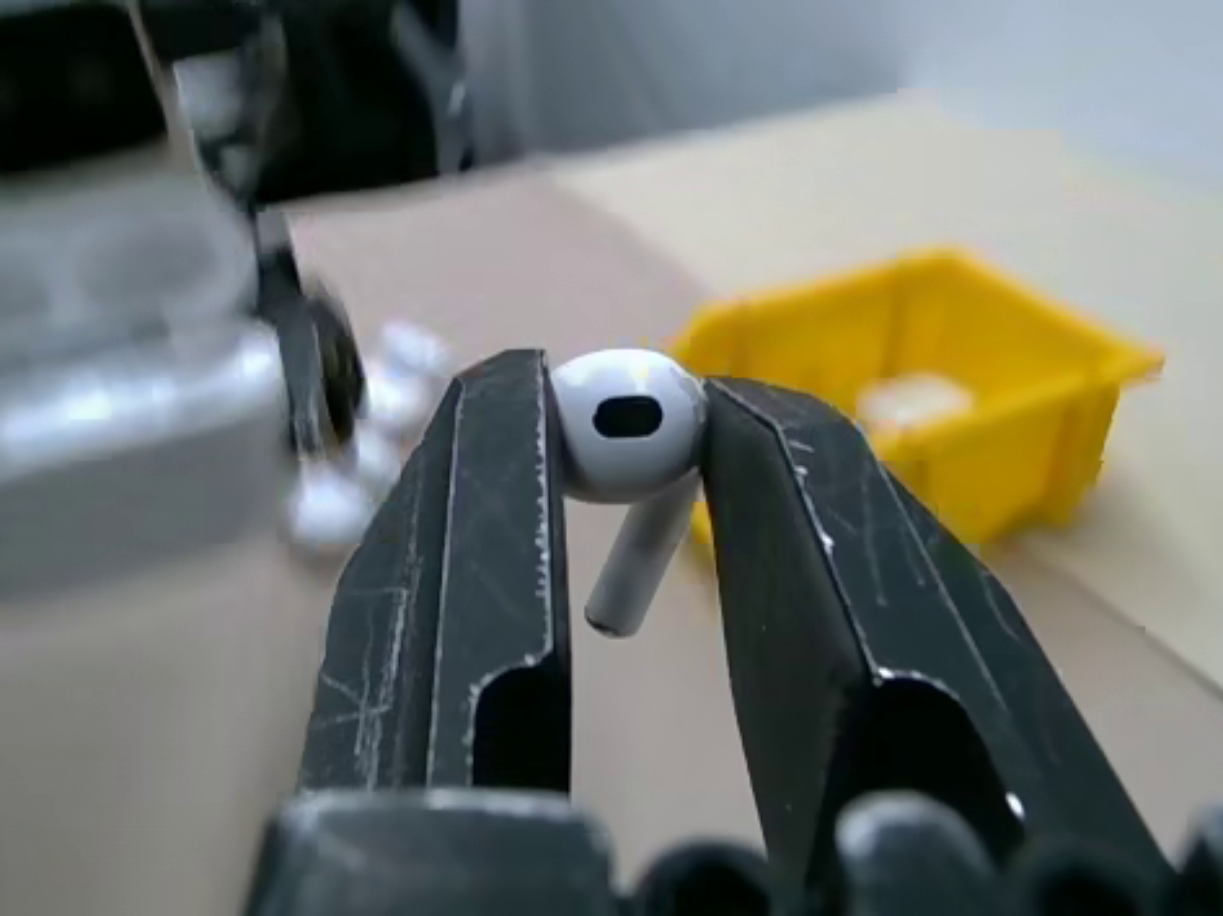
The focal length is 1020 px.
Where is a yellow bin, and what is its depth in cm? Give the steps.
Position in the image: (1007, 464)
Edges: (795, 291), (1096, 467)
Span in the image = sqrt((1096 - 795)**2 + (467 - 291)**2) = 349 px
Real span ~ 12.7 cm
Distance from the camera = focal length * real span / span in the image = 1020 * 12.7 / 349 = 37.1 cm
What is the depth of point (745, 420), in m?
0.086
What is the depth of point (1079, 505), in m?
0.393
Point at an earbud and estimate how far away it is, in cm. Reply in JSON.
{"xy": [632, 412], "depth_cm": 9.6}
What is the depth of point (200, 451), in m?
0.122
